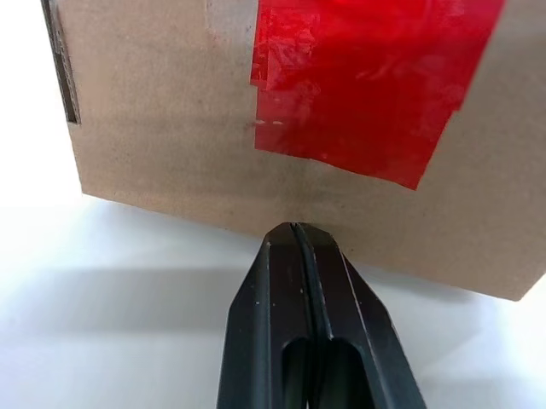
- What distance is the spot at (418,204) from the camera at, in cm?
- 8.4 cm
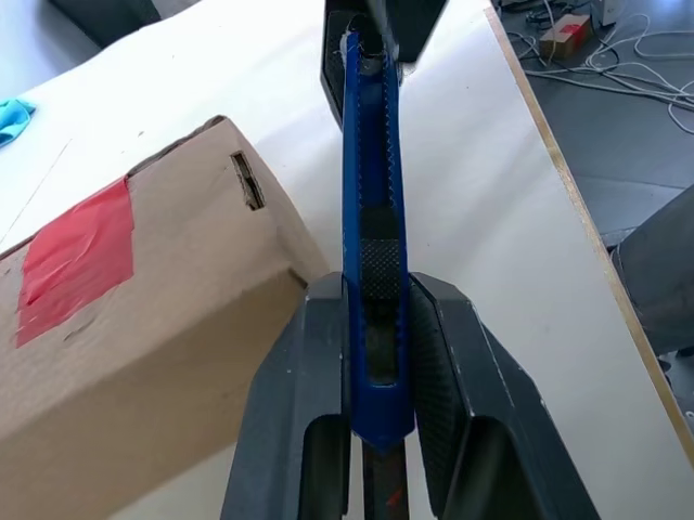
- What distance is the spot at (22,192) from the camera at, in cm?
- 46.3 cm
